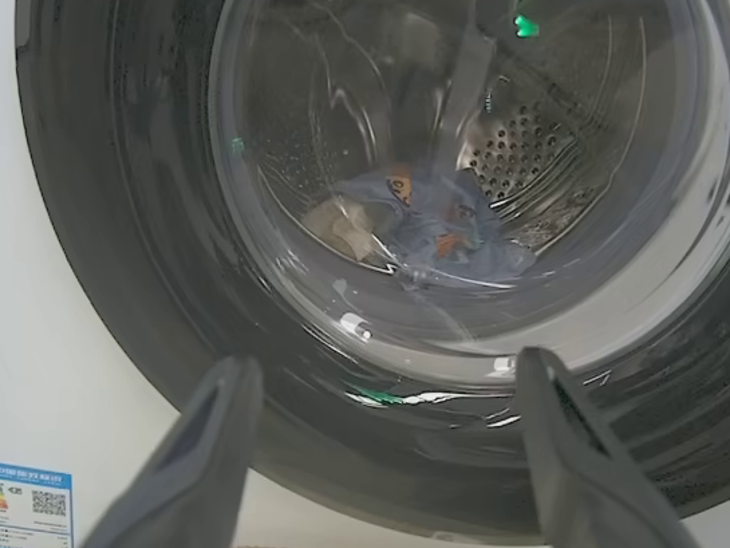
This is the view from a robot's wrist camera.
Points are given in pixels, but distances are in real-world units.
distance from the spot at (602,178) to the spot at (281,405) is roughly 253 mm
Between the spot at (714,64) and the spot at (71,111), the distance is 343 mm.
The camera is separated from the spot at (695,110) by 365 mm.
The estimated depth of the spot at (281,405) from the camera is 408 mm.
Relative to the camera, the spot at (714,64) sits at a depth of 345 mm.
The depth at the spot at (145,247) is 373 mm.
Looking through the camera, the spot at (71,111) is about 332 mm away.
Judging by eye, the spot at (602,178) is 422 mm from the camera.
